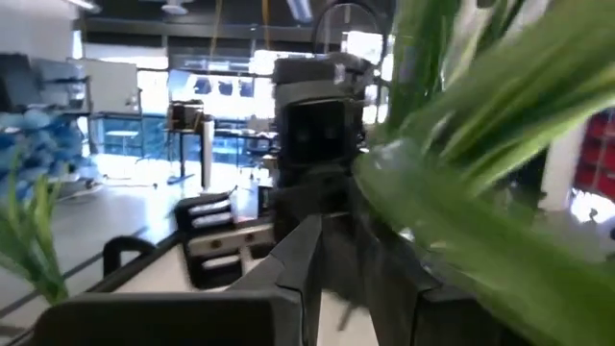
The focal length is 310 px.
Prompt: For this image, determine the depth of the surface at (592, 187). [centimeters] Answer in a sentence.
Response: Measured from the camera, the surface at (592, 187) is 343.9 cm away.

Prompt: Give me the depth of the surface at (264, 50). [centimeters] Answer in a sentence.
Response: The surface at (264, 50) sits 399.7 cm from the camera.

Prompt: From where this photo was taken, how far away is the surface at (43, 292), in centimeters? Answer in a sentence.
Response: In this image, the depth of the surface at (43, 292) is roughly 25.4 cm.

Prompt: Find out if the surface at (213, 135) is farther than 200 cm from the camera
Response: Yes

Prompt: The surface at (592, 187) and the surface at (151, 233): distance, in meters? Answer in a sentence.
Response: The straight-line distance between the surface at (592, 187) and the surface at (151, 233) is 4.573 m.

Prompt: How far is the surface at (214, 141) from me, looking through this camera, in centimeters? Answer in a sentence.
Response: Along the camera's viewing axis, the surface at (214, 141) is 405.7 cm out.

